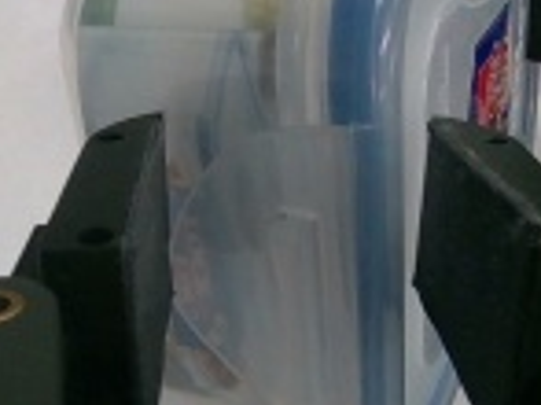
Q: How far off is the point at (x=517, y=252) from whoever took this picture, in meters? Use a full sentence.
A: From the viewpoint of this photo, the point at (x=517, y=252) is 0.082 meters away.
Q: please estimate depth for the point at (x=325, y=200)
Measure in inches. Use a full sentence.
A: The point at (x=325, y=200) appears at a camera distance of 4.2 inches.
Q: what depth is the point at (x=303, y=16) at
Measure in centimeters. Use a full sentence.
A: Looking through the camera, the point at (x=303, y=16) is about 10.2 centimeters away.
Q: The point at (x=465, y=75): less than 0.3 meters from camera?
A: yes
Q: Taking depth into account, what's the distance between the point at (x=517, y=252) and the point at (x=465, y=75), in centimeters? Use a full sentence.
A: The distance of the point at (x=517, y=252) from the point at (x=465, y=75) is about 7.1 centimeters.
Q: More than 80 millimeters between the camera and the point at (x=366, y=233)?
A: yes
